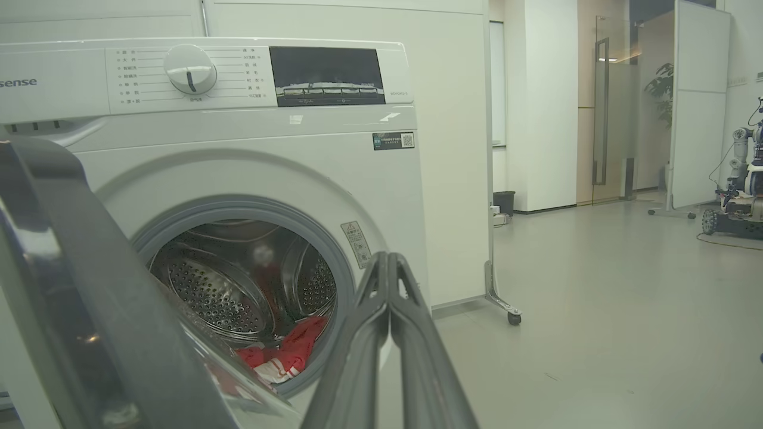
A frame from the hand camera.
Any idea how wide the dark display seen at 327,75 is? roughly 0.080 metres
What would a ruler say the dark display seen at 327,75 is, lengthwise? Roughly 0.145 metres.
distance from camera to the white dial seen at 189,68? Estimated at 0.339 metres.
